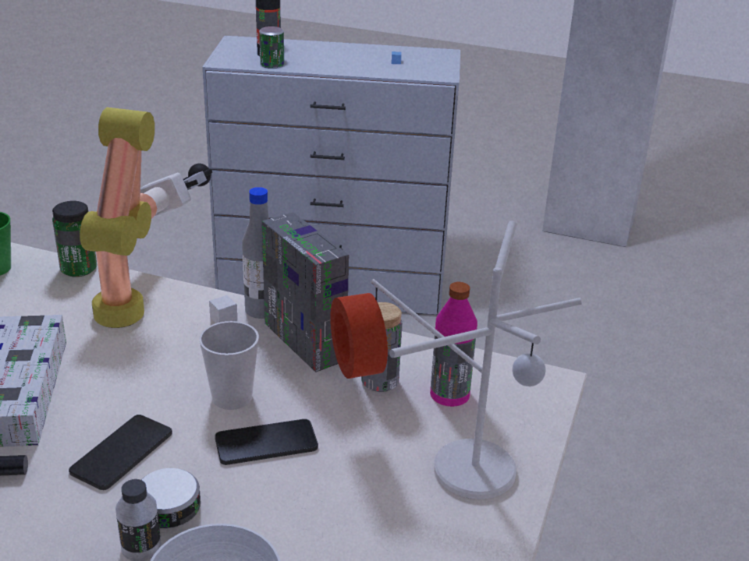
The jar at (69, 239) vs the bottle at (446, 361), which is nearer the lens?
the bottle
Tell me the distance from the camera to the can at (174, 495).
roughly 129 centimeters
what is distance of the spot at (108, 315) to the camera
roughly 165 centimeters
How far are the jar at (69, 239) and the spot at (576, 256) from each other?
roughly 239 centimeters
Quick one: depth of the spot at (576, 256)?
roughly 376 centimeters
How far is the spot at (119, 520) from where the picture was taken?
roughly 121 centimeters
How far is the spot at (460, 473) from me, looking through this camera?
roughly 137 centimeters
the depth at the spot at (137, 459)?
roughly 138 centimeters
